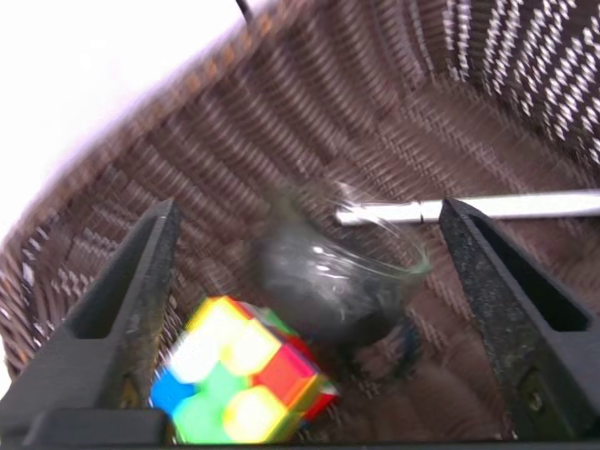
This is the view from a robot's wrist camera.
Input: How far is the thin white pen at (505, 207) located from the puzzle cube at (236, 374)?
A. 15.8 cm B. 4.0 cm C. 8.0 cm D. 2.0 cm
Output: A. 15.8 cm
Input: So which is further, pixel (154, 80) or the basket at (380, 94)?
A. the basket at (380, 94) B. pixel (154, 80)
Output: A. the basket at (380, 94)
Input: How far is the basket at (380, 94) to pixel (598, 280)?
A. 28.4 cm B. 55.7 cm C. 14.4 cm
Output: C. 14.4 cm
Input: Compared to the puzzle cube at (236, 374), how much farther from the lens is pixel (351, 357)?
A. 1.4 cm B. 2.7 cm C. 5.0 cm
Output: C. 5.0 cm
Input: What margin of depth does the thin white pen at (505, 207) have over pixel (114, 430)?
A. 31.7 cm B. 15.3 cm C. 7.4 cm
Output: B. 15.3 cm
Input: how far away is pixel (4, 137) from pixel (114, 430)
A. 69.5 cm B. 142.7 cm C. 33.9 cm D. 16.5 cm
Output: D. 16.5 cm
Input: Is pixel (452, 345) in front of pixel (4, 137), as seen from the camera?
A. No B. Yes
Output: A. No
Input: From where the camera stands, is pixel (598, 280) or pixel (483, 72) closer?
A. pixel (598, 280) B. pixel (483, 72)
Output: A. pixel (598, 280)
